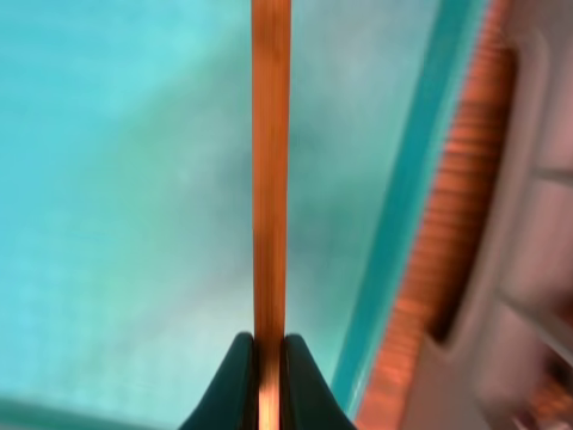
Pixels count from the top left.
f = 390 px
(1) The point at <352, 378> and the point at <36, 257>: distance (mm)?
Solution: approx. 202 mm
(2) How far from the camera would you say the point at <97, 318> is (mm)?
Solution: approx. 235 mm
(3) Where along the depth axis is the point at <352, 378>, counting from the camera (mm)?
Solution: approx. 232 mm
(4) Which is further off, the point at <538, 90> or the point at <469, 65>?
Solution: the point at <469, 65>
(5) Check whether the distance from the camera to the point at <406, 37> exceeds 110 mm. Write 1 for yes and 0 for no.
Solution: 1
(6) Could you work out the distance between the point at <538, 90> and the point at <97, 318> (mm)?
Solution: approx. 260 mm
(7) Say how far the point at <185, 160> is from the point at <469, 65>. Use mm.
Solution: approx. 150 mm
